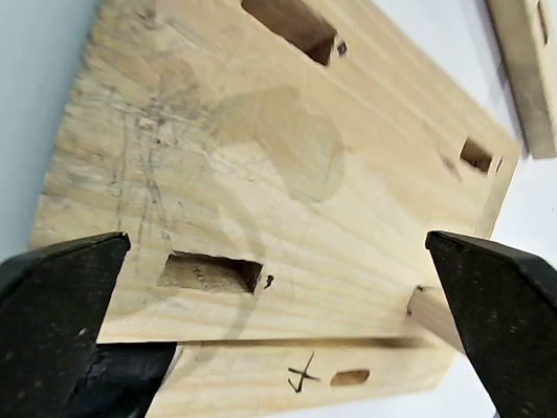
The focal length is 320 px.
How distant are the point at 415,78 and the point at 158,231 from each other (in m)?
0.132

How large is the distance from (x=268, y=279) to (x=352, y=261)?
0.154 feet

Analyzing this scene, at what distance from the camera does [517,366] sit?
2.63 inches

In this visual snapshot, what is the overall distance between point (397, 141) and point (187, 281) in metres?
0.114

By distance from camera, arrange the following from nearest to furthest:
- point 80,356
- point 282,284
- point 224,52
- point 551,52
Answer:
1. point 80,356
2. point 224,52
3. point 282,284
4. point 551,52

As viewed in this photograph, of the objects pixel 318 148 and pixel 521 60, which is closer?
pixel 318 148

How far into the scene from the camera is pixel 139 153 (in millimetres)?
98

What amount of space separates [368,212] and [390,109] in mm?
48

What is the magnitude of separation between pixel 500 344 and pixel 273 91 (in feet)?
0.326

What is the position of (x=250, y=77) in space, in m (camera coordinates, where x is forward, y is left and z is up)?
(0.110, 0.010, 0.045)

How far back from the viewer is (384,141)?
0.495ft

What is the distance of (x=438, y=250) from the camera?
94 millimetres

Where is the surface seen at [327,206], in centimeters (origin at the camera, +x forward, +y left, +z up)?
(14.2, -2.2, 0.1)

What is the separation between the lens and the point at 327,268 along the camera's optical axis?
0.492 ft

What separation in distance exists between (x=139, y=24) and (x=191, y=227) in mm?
62

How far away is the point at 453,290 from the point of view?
87 mm

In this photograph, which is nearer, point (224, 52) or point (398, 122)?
point (224, 52)

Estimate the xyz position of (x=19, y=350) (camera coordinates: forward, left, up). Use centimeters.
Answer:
(5.9, 5.0, -2.7)

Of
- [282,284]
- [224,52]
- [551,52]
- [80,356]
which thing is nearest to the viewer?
[80,356]

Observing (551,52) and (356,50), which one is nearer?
(356,50)

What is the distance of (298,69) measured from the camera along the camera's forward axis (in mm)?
119

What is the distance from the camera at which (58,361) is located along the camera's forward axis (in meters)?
0.066

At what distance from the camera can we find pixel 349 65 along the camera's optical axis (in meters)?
0.131
